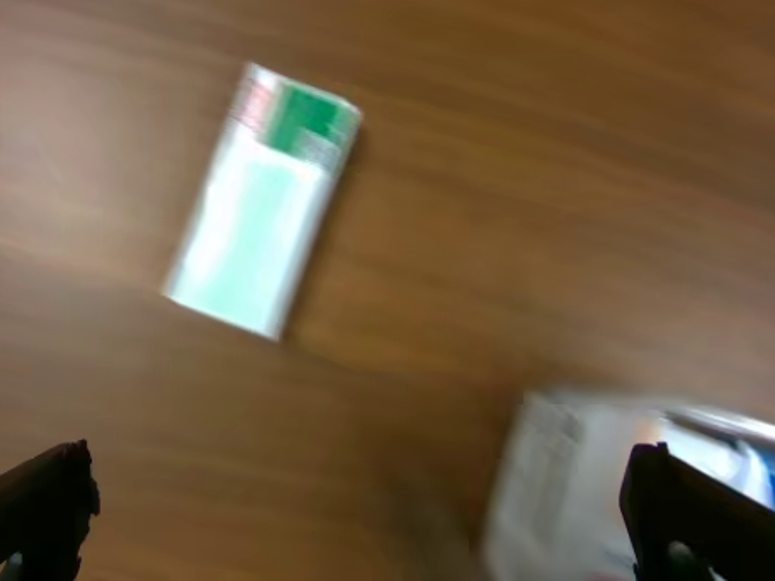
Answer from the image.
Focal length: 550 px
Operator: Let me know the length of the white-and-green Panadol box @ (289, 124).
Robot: 11.9 centimetres
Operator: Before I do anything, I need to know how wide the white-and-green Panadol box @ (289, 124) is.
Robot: 5.5 centimetres
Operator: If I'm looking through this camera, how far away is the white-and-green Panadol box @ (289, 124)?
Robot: 26.4 centimetres
